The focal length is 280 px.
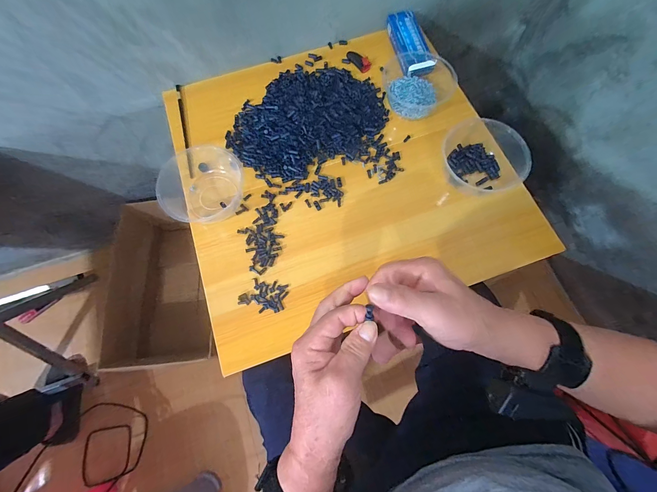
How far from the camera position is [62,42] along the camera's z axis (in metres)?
0.481

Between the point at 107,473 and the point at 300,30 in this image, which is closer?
the point at 300,30

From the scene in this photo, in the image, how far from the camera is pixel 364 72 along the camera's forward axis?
23.66 inches

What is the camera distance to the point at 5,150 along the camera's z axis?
61.6 cm

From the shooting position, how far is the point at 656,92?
54.9 centimetres

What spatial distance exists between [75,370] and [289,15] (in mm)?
1104

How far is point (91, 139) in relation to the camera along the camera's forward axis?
0.643 m

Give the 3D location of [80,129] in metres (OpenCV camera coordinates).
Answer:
(-0.542, -0.255, 0.619)

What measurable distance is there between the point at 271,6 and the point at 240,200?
0.371 meters

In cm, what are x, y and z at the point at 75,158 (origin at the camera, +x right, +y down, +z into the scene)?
(-59.8, -20.8, 66.9)

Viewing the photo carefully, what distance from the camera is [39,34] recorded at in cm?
46.4

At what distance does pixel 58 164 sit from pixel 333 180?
68.8cm

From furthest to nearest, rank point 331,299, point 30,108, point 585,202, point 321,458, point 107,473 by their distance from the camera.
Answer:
point 107,473
point 585,202
point 30,108
point 331,299
point 321,458

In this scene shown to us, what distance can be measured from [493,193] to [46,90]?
85.1cm

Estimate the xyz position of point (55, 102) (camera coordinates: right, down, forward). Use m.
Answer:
(-0.542, -0.286, 0.561)

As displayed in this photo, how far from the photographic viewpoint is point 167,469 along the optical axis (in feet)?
2.733

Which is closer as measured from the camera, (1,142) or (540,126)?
(1,142)

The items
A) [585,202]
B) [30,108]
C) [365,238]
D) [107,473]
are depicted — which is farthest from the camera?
[107,473]

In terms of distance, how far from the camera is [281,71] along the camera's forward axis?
1.982 feet

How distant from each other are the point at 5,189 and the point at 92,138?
377mm

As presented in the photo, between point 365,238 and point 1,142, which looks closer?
point 365,238

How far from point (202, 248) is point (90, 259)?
0.903 meters

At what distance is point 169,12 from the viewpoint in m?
0.492
